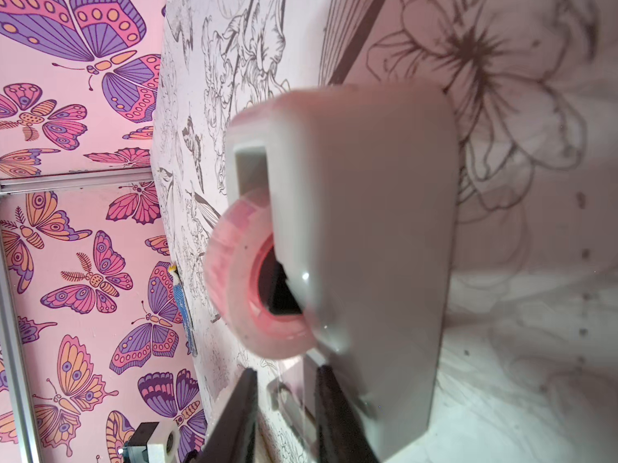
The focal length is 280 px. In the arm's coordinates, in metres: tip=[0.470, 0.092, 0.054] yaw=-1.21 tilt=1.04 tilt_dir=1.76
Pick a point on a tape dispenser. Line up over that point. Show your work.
Tape dispenser: pixel (368, 220)
Spot straight below the gripper: (377, 339)
Offset right in the picture ~ 0.020 m (measured in the arm's xy plane; from this camera angle, the point appears left of the landing spot)
Offset up in the picture ~ 0.060 m
Picture right, in the arm's axes = (cos(yaw), sin(yaw)) = (cos(-1.21), sin(-1.21)) = (0.353, -0.936)
Picture up, in the arm's axes = (-sin(yaw), cos(yaw)) = (0.936, 0.353)
Move = offset right * picture right + offset up * picture up = 0.020 * (0.353, -0.936) + 0.060 * (0.936, 0.353) = (0.063, 0.002) m
Target = tip + move = (0.470, 0.092) + (0.063, 0.002) = (0.533, 0.094) m
Distance to move = sqrt(0.063**2 + 0.002**2) = 0.063 m
Lined up to begin with (within 0.02 m)? 0.063 >= 0.02, so no
